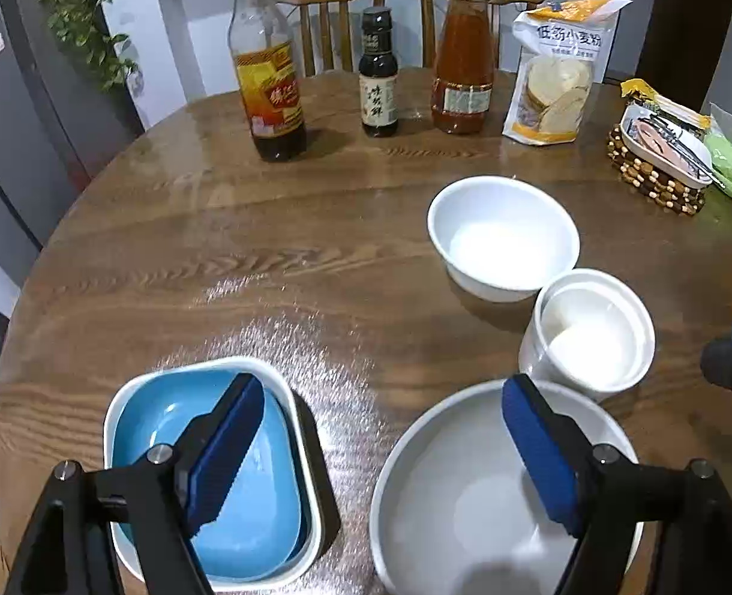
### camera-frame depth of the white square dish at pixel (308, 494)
7.1 inches

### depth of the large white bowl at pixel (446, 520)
7.0 inches

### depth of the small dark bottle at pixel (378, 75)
13.6 inches

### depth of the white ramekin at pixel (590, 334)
8.5 inches

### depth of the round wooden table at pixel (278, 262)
12.1 inches

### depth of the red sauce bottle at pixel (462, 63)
13.0 inches

